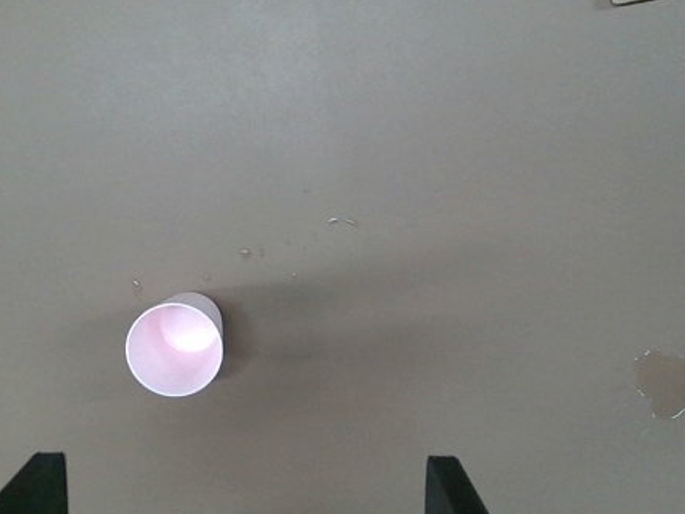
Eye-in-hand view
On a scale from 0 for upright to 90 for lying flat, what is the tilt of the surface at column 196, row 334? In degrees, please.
88

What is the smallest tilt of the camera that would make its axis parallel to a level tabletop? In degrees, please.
79

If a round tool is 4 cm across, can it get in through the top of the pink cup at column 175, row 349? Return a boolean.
True

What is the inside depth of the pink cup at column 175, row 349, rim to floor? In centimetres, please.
7

